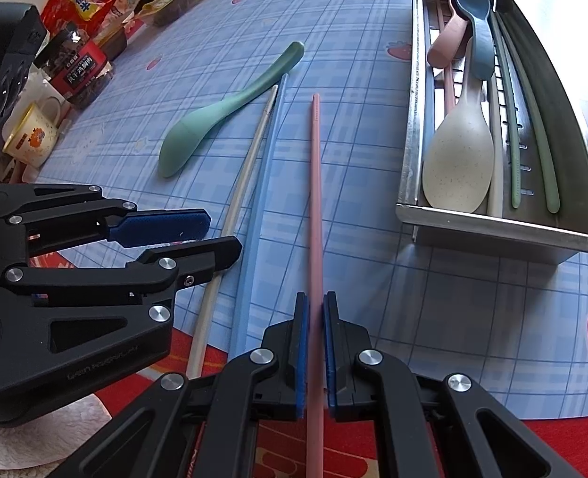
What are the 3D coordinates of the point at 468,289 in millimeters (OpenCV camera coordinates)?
(78, 24, 113)

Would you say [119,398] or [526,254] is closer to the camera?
[526,254]

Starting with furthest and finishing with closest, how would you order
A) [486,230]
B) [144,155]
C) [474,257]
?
1. [144,155]
2. [474,257]
3. [486,230]

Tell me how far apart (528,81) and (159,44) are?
18.51 inches

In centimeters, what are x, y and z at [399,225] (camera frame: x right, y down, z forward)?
(5.1, -0.6, 13.5)

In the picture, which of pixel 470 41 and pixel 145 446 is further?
pixel 470 41

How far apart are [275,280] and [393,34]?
0.714 ft

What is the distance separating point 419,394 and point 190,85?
297 mm

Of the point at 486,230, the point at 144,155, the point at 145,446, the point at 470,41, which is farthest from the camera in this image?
the point at 144,155

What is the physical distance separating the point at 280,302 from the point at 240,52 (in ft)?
0.793

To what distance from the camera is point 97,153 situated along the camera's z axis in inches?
10.40

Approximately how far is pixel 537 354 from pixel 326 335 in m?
0.102

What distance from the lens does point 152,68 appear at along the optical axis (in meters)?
0.304

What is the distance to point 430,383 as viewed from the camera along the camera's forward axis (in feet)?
0.228

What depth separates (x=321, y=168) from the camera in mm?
160

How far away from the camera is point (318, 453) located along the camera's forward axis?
102mm

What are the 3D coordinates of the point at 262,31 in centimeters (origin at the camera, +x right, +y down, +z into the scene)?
(-3.7, -21.6, 24.8)

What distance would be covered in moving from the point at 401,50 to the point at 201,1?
437 mm

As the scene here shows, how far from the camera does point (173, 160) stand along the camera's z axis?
0.191 m

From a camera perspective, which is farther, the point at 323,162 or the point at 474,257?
the point at 323,162

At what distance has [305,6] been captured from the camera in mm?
250

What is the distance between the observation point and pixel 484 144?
0.120 metres

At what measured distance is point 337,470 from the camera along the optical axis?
0.101m
